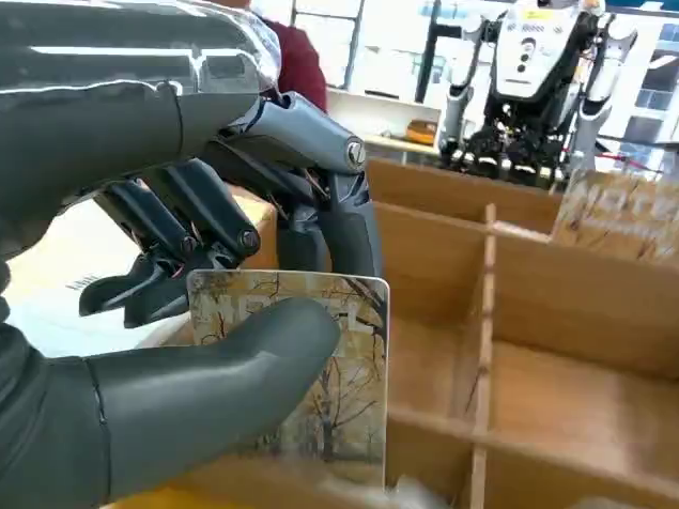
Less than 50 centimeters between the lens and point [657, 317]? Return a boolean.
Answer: true
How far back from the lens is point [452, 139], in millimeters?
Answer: Roughly 2338 millimeters.
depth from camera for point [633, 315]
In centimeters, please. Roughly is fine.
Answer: Approximately 21 centimeters.
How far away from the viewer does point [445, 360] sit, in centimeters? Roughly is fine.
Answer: About 21 centimeters.
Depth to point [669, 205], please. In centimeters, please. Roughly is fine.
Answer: I'd estimate 19 centimeters.
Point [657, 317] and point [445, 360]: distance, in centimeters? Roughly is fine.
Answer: My estimate is 10 centimeters.
